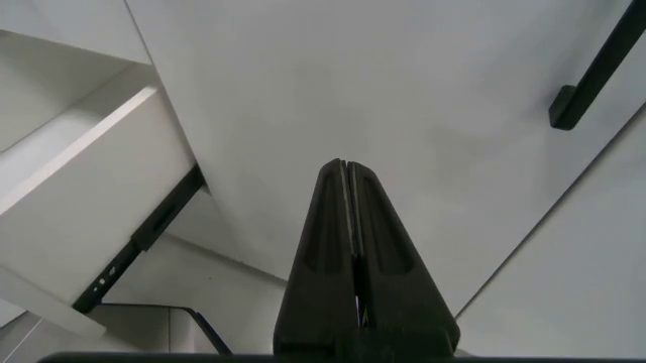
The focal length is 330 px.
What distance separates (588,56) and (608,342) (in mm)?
370

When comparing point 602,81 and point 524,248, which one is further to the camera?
point 524,248

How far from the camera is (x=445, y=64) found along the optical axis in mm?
206

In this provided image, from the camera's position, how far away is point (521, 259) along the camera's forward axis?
0.321 metres

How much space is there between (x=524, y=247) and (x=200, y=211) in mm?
442

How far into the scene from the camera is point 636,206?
23.2 centimetres

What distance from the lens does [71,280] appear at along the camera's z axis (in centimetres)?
33.9

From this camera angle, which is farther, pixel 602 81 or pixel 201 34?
pixel 201 34

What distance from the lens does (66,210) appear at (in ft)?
1.011

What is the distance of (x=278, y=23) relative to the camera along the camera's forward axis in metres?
0.230

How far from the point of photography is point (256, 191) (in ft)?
1.344

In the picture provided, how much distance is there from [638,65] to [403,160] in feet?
0.500

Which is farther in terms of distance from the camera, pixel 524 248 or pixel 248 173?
pixel 248 173

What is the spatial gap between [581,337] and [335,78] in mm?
422

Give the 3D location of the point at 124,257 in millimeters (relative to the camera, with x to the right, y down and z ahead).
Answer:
(-231, 89, 386)

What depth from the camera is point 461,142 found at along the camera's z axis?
24.6 centimetres

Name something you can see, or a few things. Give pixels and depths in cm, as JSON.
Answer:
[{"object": "white cabinet door", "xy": [404, 91], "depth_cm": 23.2}]

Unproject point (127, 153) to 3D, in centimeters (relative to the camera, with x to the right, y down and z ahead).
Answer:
(-20.4, -3.0, 34.7)
